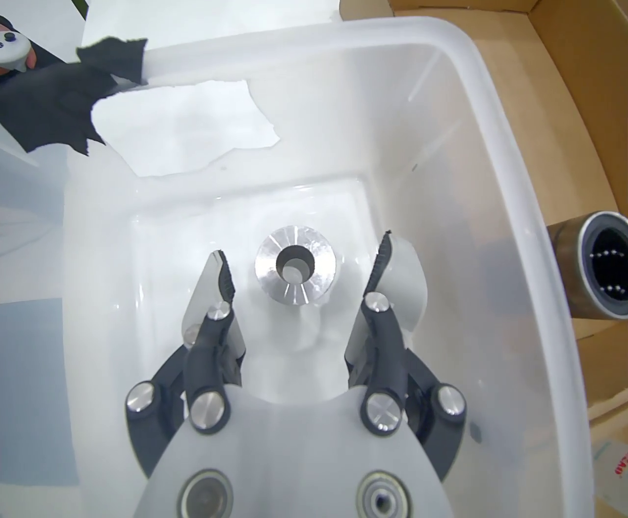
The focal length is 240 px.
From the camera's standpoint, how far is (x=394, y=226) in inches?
5.77

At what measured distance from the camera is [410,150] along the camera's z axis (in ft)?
0.370

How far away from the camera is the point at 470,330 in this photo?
9.2 centimetres

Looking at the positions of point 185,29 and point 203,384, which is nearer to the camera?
point 203,384

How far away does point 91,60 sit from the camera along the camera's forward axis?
69 mm

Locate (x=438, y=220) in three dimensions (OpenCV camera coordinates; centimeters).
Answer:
(5.9, -1.3, 10.2)

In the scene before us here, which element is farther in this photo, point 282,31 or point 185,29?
point 185,29

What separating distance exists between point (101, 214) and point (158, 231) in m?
0.041

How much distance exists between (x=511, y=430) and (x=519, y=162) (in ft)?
0.304

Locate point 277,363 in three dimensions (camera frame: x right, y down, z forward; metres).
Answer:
(-0.018, 0.073, 0.150)

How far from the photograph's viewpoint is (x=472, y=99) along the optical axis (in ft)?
0.249

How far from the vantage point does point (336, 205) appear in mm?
167

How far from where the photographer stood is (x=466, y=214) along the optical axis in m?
0.086

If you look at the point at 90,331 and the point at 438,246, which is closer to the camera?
the point at 438,246

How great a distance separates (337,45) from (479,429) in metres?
0.162

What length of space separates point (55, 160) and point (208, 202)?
12.1 cm

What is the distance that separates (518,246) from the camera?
0.220 feet
